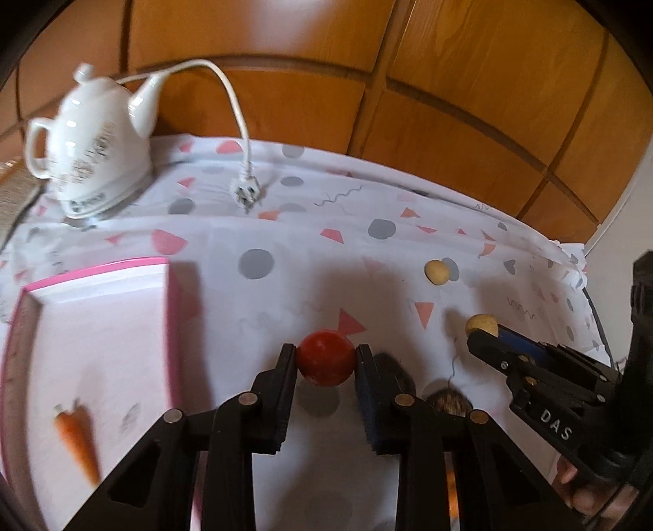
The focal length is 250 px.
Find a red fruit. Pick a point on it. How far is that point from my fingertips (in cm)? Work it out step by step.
Where the fingertips would meet: at (324, 350), depth ≈ 13.1 cm
Red fruit: at (325, 358), depth ≈ 11.1 cm
Ahead = object depth − fingertip depth = 11.1 − 13.1 = -2.0 cm
Right of the fingertips ≈ 0.1 cm
Down from the fingertips ≈ -0.1 cm
Straight-line distance = √(ahead² + right² + down²) = √((-2.0)² + 0.1² + (-0.1)²) = 2.0 cm
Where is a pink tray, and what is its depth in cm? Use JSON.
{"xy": [174, 327], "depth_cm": 14.9}
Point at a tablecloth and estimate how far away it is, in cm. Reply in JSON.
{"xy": [310, 253], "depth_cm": 22.8}
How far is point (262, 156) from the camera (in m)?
0.302
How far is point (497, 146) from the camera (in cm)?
29.7
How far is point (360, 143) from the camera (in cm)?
32.6
